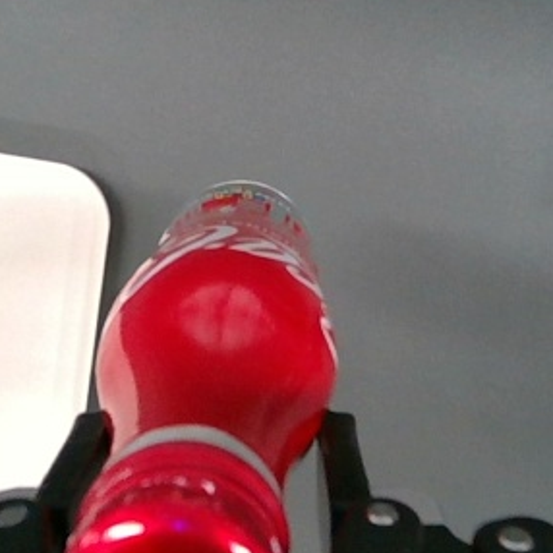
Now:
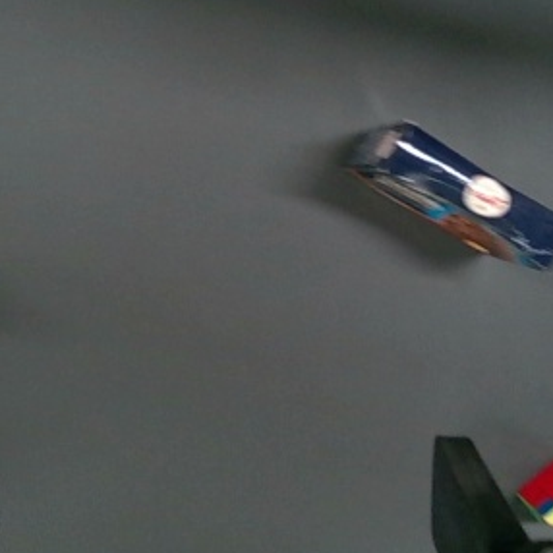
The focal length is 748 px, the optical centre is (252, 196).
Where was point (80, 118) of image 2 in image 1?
[272, 108]
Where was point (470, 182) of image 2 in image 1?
out of view
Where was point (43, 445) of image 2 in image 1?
hidden
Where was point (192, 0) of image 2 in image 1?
out of view
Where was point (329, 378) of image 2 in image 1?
out of view
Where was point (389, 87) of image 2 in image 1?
out of view
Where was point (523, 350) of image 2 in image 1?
out of view
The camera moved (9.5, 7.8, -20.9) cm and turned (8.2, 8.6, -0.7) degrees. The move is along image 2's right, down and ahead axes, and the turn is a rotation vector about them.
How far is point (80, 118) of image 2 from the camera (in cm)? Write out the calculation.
In image 1: (272, 108)
Lens distortion: small
With the camera's turn undone = (272, 108) rotated by (-8.2, -8.6, 0.7) degrees = (160, 215)
Disparity in y = 215 − 118 = 97 px
Pixels from centre = 215 − 196 = 19 px
Depth = (focal length × move down − pixels from centre × move ahead) ÷ disparity = (748 × 7.8 − 19 × (-20.9)) ÷ 97 = (5834.4 − (-397.1)) ÷ 97 = 6231.5 ÷ 97 = 64.2 cm
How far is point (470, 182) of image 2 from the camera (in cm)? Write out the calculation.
In image 1: out of view, so can't triangulate
Estimated depth ≈ 55.4 cm
